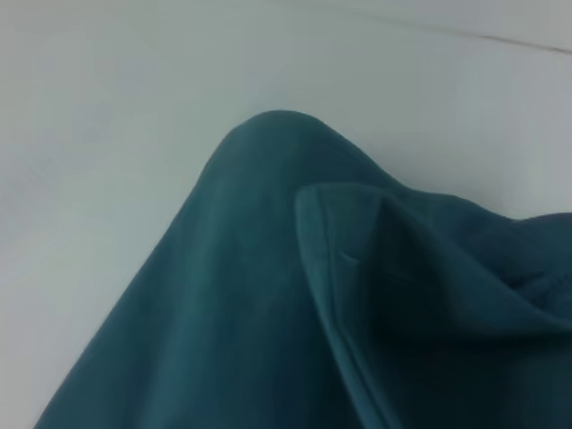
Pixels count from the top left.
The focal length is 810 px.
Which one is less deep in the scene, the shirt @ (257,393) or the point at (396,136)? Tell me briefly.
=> The shirt @ (257,393) is closer.
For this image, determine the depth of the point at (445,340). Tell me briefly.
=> The camera is 275 mm from the point at (445,340).
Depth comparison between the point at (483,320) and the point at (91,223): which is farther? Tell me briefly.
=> The point at (91,223) lies farther out.
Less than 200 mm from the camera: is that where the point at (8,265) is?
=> Nope
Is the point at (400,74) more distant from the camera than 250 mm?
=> Yep
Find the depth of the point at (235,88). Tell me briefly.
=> Close to 383 mm.
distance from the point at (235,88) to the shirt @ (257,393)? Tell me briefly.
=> I'd say 177 mm.
